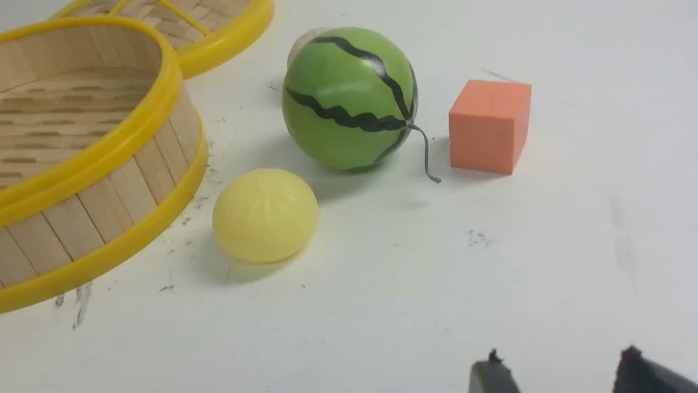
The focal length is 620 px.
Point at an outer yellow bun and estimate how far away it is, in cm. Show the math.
Location: (264, 219)
Opposite edges: (213, 215), (317, 215)
Apparent size = 317 - 213 = 104 px
True size ≈ 5.4 cm
Depth = focal length * true size / apparent size = 620 * 5.4 / 104 = 32.2 cm
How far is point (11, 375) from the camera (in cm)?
31.0
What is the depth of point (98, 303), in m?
0.335
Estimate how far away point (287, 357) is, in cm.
28.7
